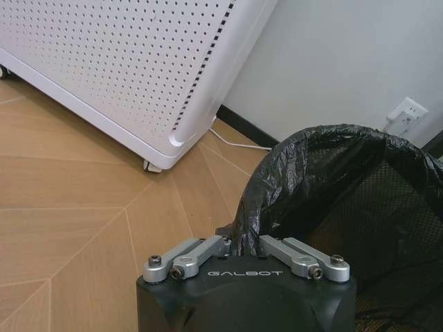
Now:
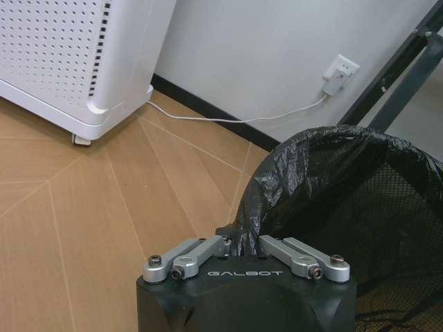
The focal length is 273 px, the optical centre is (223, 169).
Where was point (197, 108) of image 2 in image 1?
[251, 136]
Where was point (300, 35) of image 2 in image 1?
[367, 76]
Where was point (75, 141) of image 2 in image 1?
[148, 168]
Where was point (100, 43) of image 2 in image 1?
[194, 84]
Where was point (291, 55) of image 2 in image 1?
[356, 94]
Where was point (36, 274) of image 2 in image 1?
[119, 306]
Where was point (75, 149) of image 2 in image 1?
[145, 176]
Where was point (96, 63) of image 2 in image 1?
[186, 102]
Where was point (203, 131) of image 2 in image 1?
[257, 160]
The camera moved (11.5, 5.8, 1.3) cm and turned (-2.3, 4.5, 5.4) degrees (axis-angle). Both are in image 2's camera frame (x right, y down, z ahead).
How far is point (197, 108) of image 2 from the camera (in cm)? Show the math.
Same point in image 1: (251, 136)
Lens distortion: small
Without the rotation = (251, 136) rotated by (2.3, -4.5, -5.4) degrees = (226, 124)
Shift in x = 226 - 197 = 29 px
Pixels from centre = 226 - 223 = 3 px
Depth = (focal length * move right - pixels from centre * move ahead) / shift = (273 * 11.5 - 3 * 1.3) / 29 = (3139.5 - 3.9) / 29 = 3135.6 / 29 = 108.1 cm
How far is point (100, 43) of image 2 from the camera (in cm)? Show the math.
Same point in image 1: (194, 84)
Lens distortion: small
Without the rotation = (194, 84) rotated by (2.3, -4.5, -5.4) degrees = (163, 75)
Shift in x = 163 - 100 = 63 px
Pixels from centre = 163 - 223 = -60 px
Depth = (focal length * move right - pixels from centre * move ahead) / shift = (273 * 11.5 - (-60) * 1.3) / 63 = (3139.5 - (-78)) / 63 = 3217.5 / 63 = 51.1 cm
